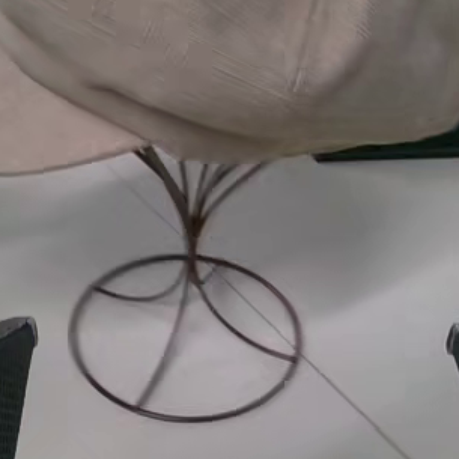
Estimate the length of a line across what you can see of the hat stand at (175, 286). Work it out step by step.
Real size ≈ 13.2 cm
Edge pixels: (102, 276), (291, 304)
Apparent size = √((291 - 102)² + (304 - 276)²) = 191 px
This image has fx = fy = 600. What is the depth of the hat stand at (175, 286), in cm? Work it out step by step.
Distance from the camera = focal length · real size / apparent size = 600 · 13.2 / 191 = 41.5 cm
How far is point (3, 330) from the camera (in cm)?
9.2
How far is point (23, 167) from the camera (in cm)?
21.1
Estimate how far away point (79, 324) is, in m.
0.39
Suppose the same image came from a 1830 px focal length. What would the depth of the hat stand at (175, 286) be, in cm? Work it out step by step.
Distance from the camera = focal length · real size / apparent size = 1830 · 13.2 / 191 = 126.5 cm
